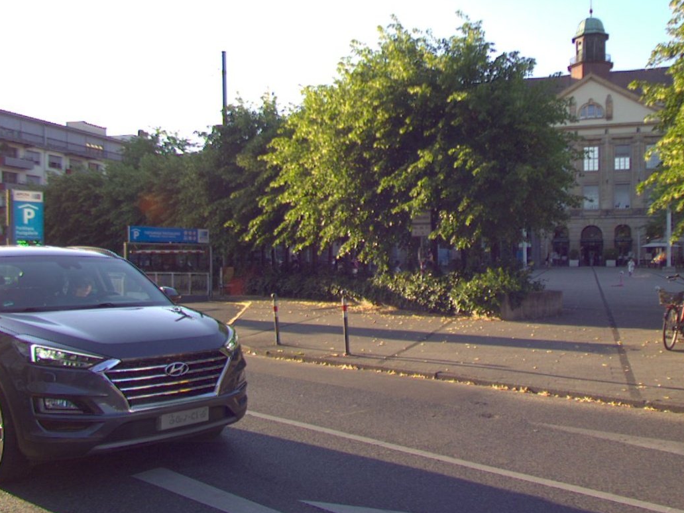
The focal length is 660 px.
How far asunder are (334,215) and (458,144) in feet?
19.1

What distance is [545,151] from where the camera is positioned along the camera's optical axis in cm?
1764

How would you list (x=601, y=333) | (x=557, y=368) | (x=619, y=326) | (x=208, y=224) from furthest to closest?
(x=208, y=224)
(x=619, y=326)
(x=601, y=333)
(x=557, y=368)

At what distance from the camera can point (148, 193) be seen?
38.3m

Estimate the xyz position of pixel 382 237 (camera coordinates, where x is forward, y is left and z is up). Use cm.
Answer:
(1972, -126, 55)

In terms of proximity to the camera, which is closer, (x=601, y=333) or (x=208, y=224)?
(x=601, y=333)

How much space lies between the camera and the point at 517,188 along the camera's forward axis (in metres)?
15.3

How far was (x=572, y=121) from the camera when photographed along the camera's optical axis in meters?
16.5

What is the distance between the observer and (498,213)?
15739mm

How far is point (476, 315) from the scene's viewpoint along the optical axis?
1638cm

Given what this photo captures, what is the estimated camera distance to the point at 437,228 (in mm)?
18918

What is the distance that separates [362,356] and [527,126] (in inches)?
306

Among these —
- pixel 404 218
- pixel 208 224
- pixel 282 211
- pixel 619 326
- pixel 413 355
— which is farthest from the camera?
pixel 208 224

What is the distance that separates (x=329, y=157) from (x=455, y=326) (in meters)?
6.67

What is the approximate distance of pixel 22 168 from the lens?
255ft

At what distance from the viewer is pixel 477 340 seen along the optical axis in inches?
491

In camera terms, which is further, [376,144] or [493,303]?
[376,144]

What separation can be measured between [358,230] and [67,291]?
13.1 metres

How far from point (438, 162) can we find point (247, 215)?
11.5 meters

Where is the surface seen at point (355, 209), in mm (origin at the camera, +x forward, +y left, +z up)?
(20416, -457, 1403)

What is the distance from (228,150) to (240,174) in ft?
4.29

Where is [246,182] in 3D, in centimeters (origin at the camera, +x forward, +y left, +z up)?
(2621, 366, 281)

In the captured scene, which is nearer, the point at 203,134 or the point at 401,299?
the point at 401,299
